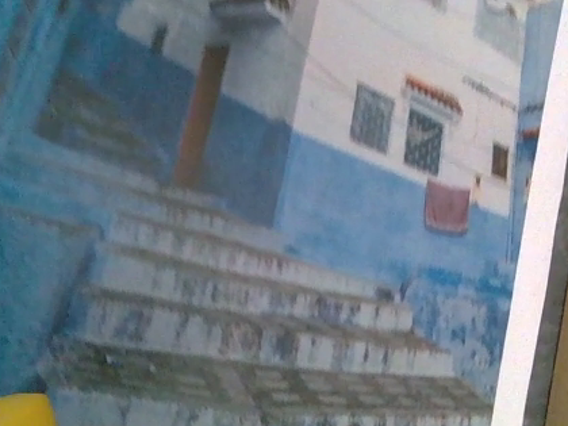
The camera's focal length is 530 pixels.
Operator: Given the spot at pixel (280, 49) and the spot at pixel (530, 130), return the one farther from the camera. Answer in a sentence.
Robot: My answer is the spot at pixel (530, 130).
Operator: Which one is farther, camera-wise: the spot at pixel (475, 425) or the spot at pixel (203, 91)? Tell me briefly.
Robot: The spot at pixel (475, 425), by depth.
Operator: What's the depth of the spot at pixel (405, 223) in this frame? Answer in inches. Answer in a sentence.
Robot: The spot at pixel (405, 223) sits about 7.5 inches away.
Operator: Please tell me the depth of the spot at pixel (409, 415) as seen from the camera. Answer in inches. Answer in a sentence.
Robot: Its depth is about 7.4 inches.
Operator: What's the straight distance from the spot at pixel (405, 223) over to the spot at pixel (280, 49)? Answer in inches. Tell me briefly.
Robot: Around 2.9 inches, point to point.
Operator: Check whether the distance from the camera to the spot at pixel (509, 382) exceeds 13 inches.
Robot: no
